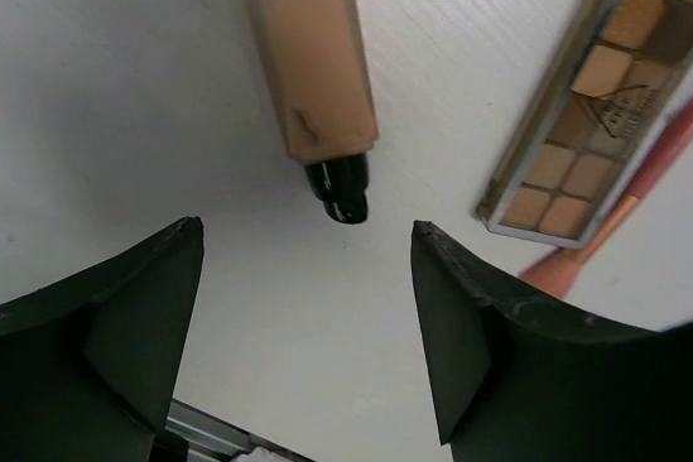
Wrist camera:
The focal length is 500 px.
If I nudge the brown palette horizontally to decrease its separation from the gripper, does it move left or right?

left

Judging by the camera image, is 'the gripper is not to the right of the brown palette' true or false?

true

